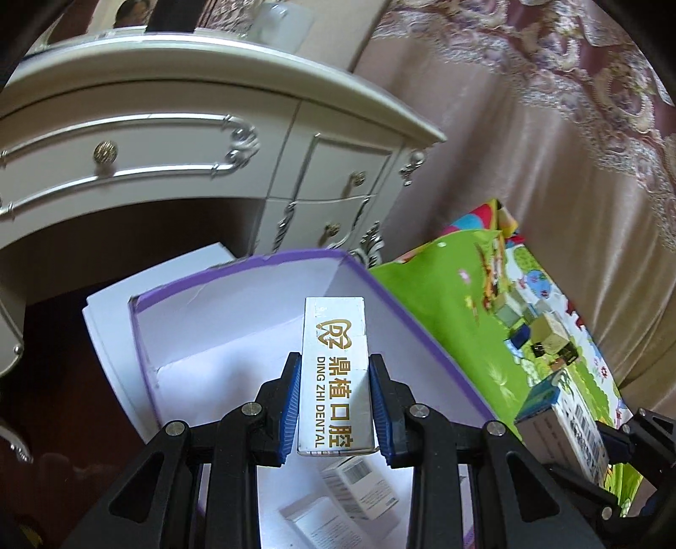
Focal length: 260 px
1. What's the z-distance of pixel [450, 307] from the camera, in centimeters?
26.9cm
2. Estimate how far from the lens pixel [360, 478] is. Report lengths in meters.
0.195m
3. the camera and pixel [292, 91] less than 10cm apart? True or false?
False
